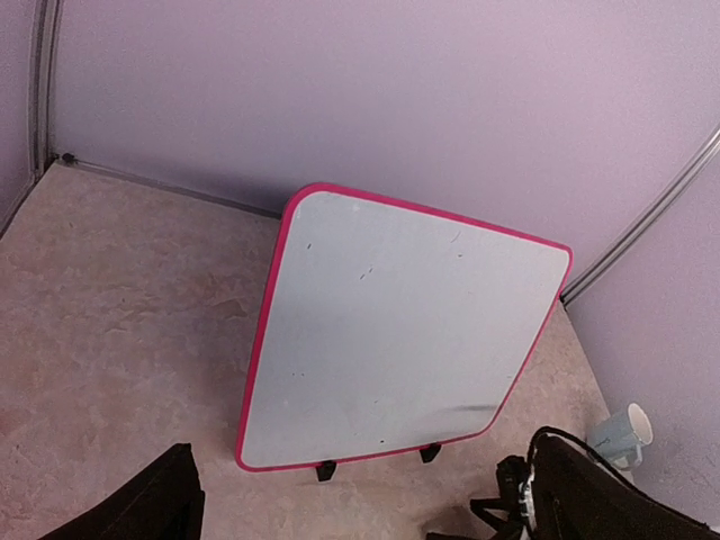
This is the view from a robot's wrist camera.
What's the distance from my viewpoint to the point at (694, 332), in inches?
Around 24.8 in.
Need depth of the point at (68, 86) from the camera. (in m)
About 0.423 m.
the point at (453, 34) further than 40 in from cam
no
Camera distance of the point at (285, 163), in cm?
It's about 59.5 cm away.
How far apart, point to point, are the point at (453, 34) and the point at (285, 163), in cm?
Around 31.7 cm, point to point.
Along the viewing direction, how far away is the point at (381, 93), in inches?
Estimated at 20.8 in.
